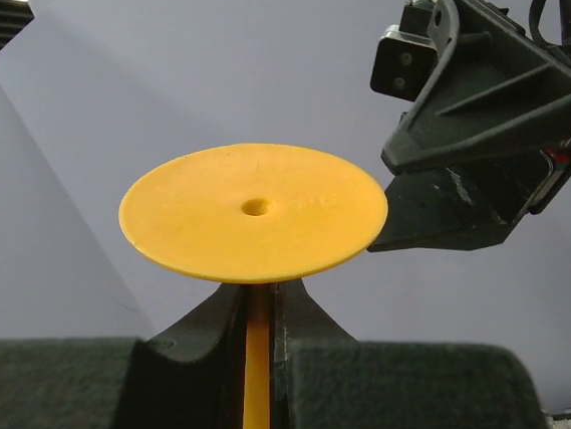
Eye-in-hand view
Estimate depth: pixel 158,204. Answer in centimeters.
Approx. 11cm

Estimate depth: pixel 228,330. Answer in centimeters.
Approx. 8cm

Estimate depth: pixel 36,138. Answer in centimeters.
Approx. 73cm

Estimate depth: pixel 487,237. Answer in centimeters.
Approx. 20cm

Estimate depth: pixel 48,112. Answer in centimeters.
Approx. 70cm

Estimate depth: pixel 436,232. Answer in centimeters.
Approx. 18cm

